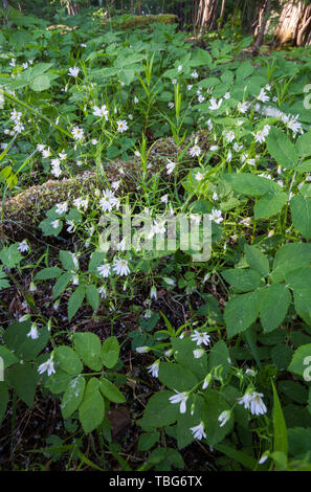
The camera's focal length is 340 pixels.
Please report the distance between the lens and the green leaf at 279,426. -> ~473 millimetres
